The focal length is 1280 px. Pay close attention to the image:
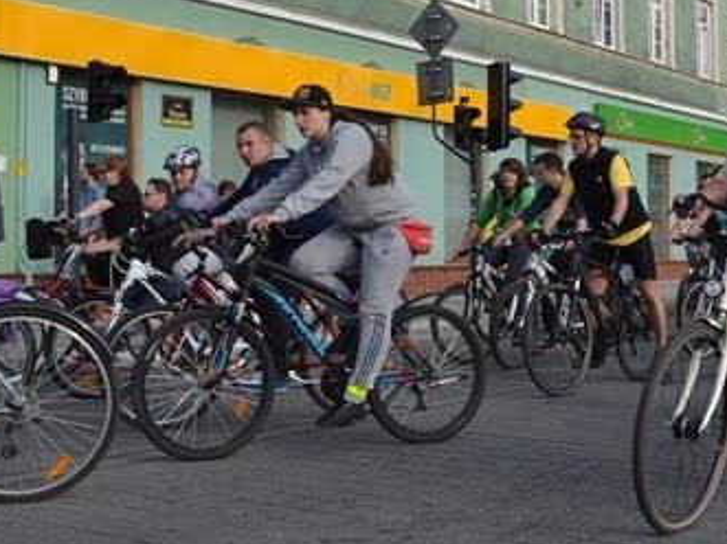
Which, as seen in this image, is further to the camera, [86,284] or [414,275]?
[414,275]

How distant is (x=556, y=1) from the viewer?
26176mm

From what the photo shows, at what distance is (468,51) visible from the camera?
76.5 feet

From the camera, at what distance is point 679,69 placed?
3138 cm

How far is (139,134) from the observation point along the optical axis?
1709 centimetres

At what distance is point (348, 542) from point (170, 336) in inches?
66.4

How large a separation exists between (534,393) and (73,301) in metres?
3.20

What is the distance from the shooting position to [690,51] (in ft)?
105

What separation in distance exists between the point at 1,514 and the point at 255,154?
3856 millimetres

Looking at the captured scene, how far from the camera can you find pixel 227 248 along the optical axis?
7289mm

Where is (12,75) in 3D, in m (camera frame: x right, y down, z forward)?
(-4.13, -2.33, 15.49)

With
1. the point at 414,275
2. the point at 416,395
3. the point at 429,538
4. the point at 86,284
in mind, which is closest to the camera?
the point at 429,538

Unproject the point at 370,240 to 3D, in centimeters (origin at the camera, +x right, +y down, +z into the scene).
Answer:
(4, -16, 653)

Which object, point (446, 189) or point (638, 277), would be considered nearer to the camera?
point (638, 277)

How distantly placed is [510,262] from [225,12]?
30.6ft

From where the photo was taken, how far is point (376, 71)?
20996mm

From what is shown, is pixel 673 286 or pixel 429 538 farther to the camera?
pixel 673 286

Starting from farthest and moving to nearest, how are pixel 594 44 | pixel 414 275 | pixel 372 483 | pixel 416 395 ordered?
pixel 594 44 > pixel 414 275 > pixel 416 395 > pixel 372 483

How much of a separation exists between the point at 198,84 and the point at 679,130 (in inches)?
657

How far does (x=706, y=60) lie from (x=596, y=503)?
29.9 m

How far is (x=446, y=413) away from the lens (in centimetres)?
685

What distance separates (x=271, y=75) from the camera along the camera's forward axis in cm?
1880

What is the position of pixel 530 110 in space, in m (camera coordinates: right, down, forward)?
(3.28, -3.17, 24.88)
